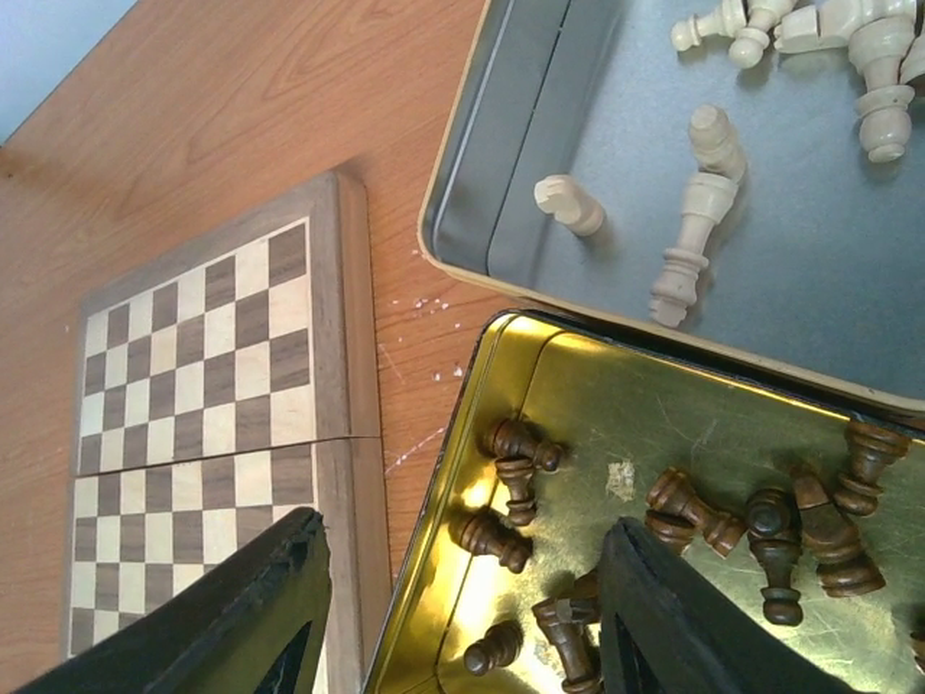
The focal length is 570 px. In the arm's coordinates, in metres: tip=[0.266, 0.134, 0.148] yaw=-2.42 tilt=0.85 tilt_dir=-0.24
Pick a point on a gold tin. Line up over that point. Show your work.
Gold tin: pixel (630, 408)
Where the gripper would land: (663, 489)
Gap right in the picture ~ -0.015 m
Gap up in the picture ~ 0.029 m
Picture right, in the arm's axes = (cos(yaw), sin(yaw)) = (cos(-2.42), sin(-2.42)) = (-0.751, -0.661)
Picture up, in the arm's axes = (-sin(yaw), cos(yaw)) = (0.661, -0.751)
Move = gap right * picture right + gap up * picture up = -0.015 * (-0.751, -0.661) + 0.029 * (0.661, -0.751) = (0.030, -0.012) m
Target = tip + move = (0.266, 0.134) + (0.030, -0.012) = (0.296, 0.122) m
Distance to move = sqrt(0.030**2 + (-0.012)**2) = 0.032 m
Lined up already (within 0.02 m)? 0.032 >= 0.02, so no
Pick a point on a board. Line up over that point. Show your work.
Board: pixel (226, 393)
Where the gripper would land: (663, 489)
Gap right in the picture ~ -0.240 m
Gap up in the picture ~ 0.046 m
Picture right, in the arm's axes = (cos(yaw), sin(yaw)) = (cos(-2.42), sin(-2.42)) = (-0.751, -0.661)
Picture up, in the arm's axes = (-sin(yaw), cos(yaw)) = (0.661, -0.751)
Move = gap right * picture right + gap up * picture up = -0.240 * (-0.751, -0.661) + 0.046 * (0.661, -0.751) = (0.211, 0.124) m
Target = tip + move = (0.266, 0.134) + (0.211, 0.124) = (0.477, 0.258) m
Distance to move = sqrt(0.211**2 + 0.124**2) = 0.245 m
Lined up already (within 0.02 m)? 0.245 >= 0.02, so no
